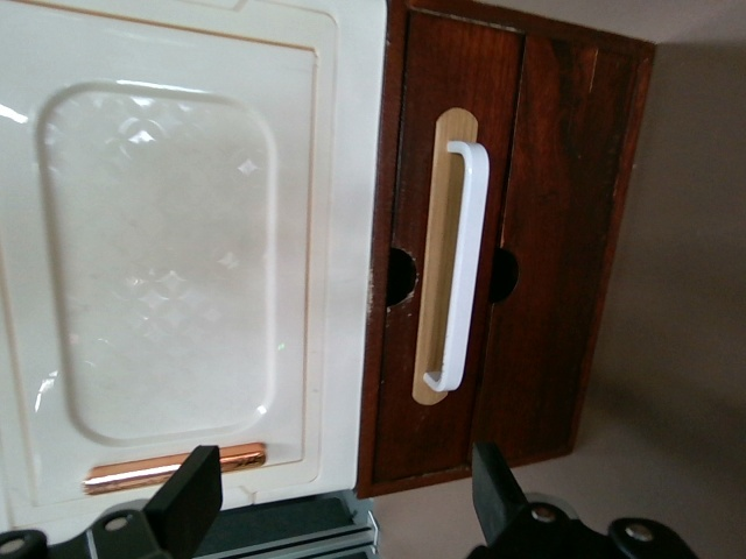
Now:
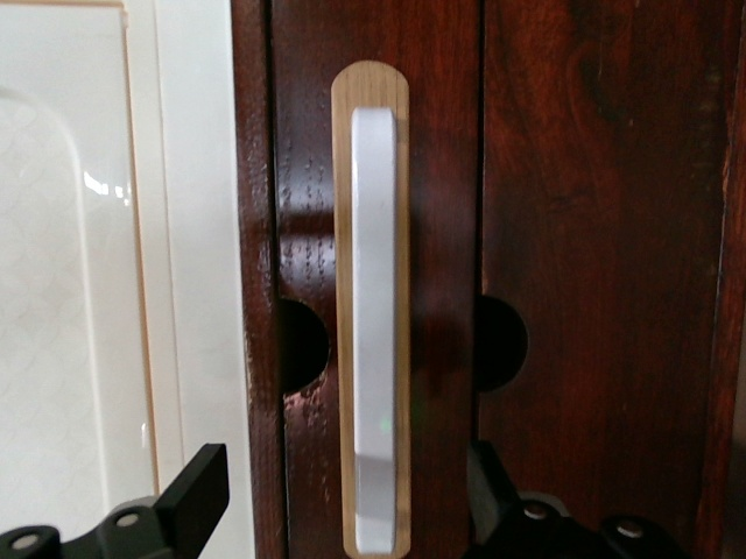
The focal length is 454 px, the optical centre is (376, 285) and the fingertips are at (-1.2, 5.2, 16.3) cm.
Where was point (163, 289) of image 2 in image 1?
[322, 240]
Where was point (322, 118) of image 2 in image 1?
[429, 139]
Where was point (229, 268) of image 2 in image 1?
[365, 228]
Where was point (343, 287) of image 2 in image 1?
[431, 242]
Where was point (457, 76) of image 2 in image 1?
[501, 121]
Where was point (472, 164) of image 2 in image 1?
[502, 173]
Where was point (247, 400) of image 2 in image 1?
[367, 310]
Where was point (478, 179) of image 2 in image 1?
[504, 182]
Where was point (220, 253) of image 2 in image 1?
[361, 219]
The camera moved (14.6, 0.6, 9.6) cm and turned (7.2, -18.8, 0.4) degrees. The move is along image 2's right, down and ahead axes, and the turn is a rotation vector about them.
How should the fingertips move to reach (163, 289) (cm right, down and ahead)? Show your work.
In image 1: (322, 240)
Lens distortion: small
Without the rotation = (322, 240) rotated by (-7.2, 18.8, -0.4) degrees = (473, 297)
Parallax in x = 473 - 163 = 310 px
Pixels from centre = 473 - 376 = 97 px
Depth = (focal length * move right - pixels from centre * move ahead) / parallax = (454 * 14.6 - 97 * 9.6) / 310 = (6628.4 - 931.2) / 310 = 5697.2 / 310 = 18.4 cm
Right of the camera = (x - centre x) * depth / focal length = (163 - 376) * 18.4 / 454 = -8.6 cm
Down from the camera = (y - centre y) * depth / focal length = (289 - 285) * 18.4 / 454 = 0.2 cm
Offset = (right, down, depth) - fingertips = (-8.6, 0.2, 18.4) - (-1.2, 5.2, 16.3) = (-7.4, -5.0, 2.1) cm
Would closing now pinch that exact spot? no
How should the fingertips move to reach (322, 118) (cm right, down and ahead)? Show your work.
In image 1: (429, 139)
Lens distortion: small
Without the rotation = (429, 139) rotated by (-7.2, 18.8, -0.4) degrees = (587, 188)
Parallax in x = 587 - 322 = 265 px
Pixels from centre = 587 - 376 = 211 px
Depth = (focal length * move right - pixels from centre * move ahead) / parallax = (454 * 14.6 - 211 * 9.6) / 265 = (6628.4 - 2025.6) / 265 = 4602.8 / 265 = 17.4 cm
Right of the camera = (x - centre x) * depth / focal length = (322 - 376) * 17.4 / 454 = -2.1 cm
Down from the camera = (y - centre y) * depth / focal length = (118 - 285) * 17.4 / 454 = -6.4 cm
Offset = (right, down, depth) - fingertips = (-2.1, -6.4, 17.4) - (-1.2, 5.2, 16.3) = (-0.9, -11.6, 1.1) cm
Would closing now pinch that exact spot? no
